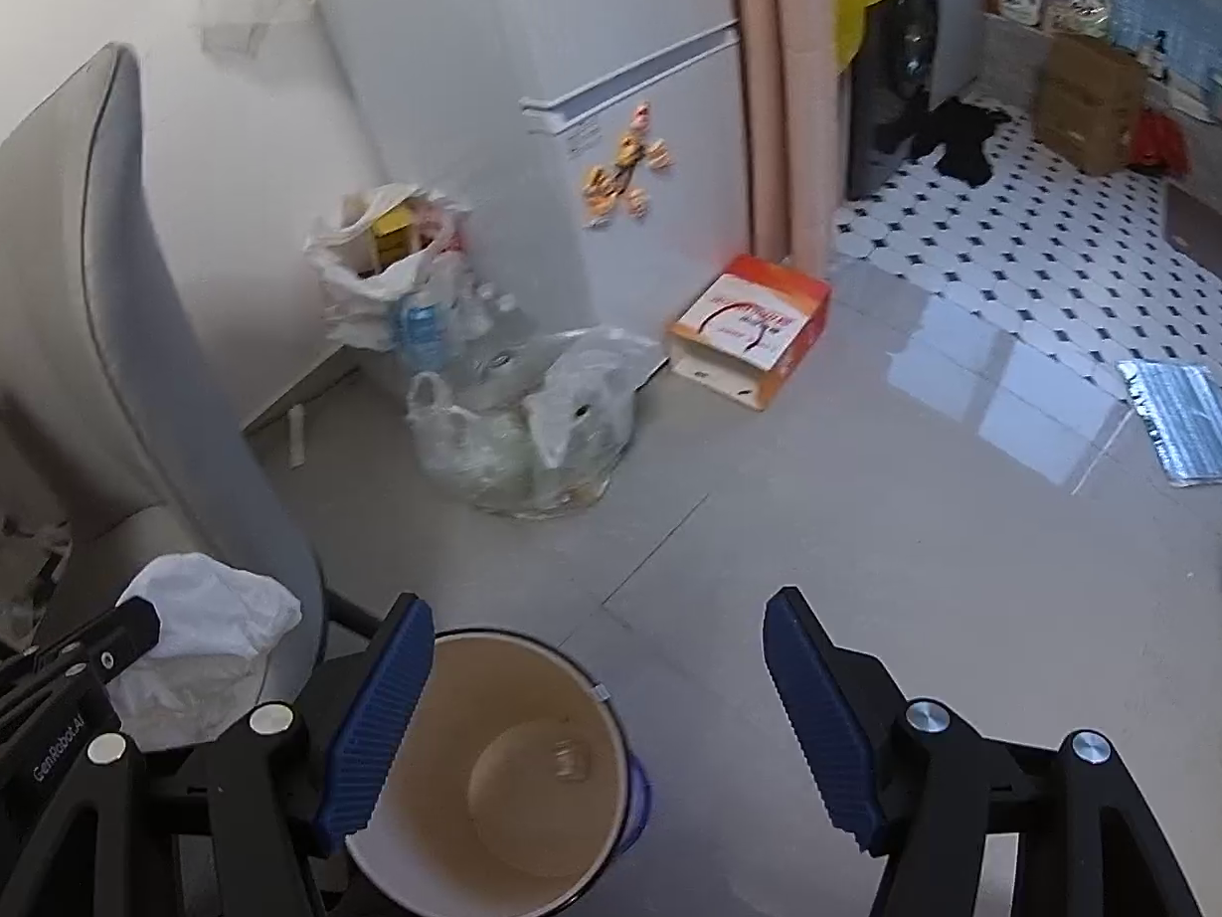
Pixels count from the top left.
Can the hand, opened 10 cm, get around the orange box?

No.

How far into the scene is the orange box, counting from the camera? Measure in cm. No need to be exact. Answer in a sentence.

The camera depth at the orange box is 106 cm.

